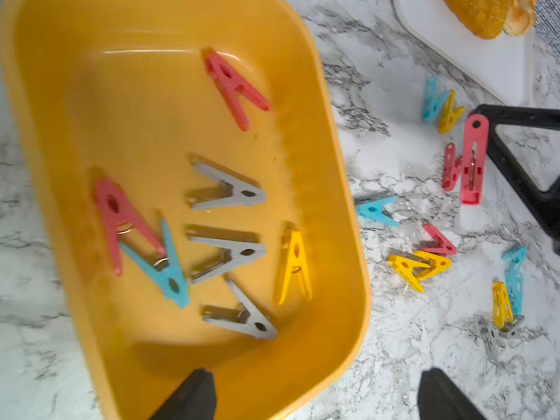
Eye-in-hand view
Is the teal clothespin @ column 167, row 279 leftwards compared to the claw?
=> Yep
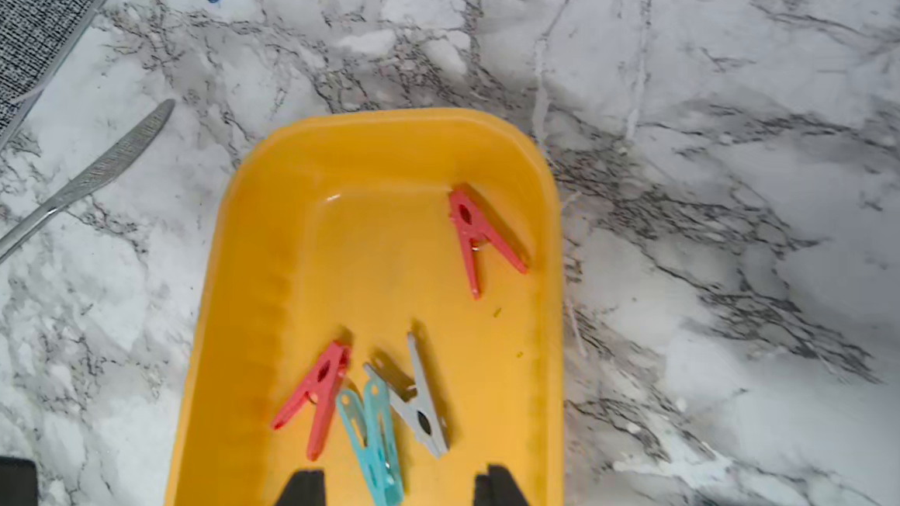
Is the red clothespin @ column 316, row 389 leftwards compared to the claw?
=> Yep
